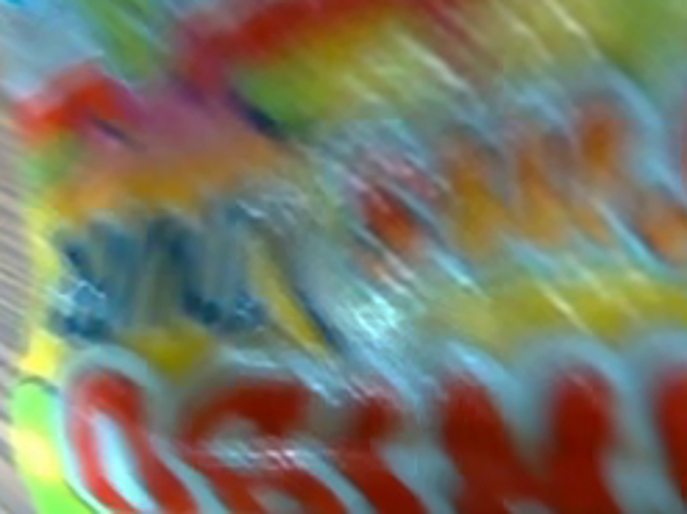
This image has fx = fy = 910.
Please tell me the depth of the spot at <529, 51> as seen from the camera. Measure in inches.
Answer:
Depth: 3.3in.
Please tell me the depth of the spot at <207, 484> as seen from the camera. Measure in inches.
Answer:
Depth: 4.5in.
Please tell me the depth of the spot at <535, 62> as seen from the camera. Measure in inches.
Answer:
Depth: 3.3in.
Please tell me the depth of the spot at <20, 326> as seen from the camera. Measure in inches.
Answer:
Depth: 5.7in.
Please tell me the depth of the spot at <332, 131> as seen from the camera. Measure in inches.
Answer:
Depth: 3.9in.
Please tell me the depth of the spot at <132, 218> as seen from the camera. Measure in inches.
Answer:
Depth: 4.6in.
